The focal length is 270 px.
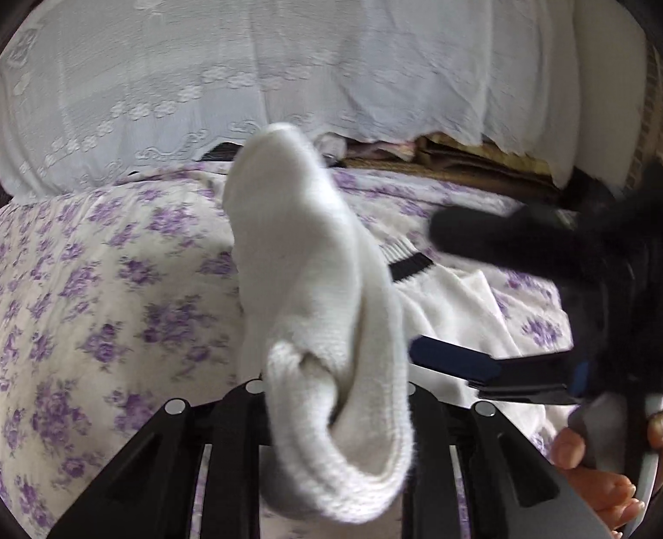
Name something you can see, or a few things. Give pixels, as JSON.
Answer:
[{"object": "purple-flowered bedspread", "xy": [95, 292]}]

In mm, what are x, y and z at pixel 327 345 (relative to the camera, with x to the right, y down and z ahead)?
(-1, 22, 76)

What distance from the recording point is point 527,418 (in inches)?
5.95

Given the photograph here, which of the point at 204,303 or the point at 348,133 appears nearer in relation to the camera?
the point at 204,303

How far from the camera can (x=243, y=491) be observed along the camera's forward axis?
39 millimetres

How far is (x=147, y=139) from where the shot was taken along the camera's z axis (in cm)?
41.9

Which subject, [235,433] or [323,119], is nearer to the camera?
[235,433]

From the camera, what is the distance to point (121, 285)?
218 mm

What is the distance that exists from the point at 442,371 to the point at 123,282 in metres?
0.307

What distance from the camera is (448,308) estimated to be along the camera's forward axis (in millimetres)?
228

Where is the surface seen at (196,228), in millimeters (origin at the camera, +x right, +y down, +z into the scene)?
(-178, -54, 314)

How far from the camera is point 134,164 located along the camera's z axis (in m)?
0.442

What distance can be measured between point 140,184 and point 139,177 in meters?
0.085

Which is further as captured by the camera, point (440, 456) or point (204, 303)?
point (204, 303)

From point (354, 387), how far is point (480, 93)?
592 millimetres

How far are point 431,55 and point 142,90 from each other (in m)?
0.590

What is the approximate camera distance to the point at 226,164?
407 mm

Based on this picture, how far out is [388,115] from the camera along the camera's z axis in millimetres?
453
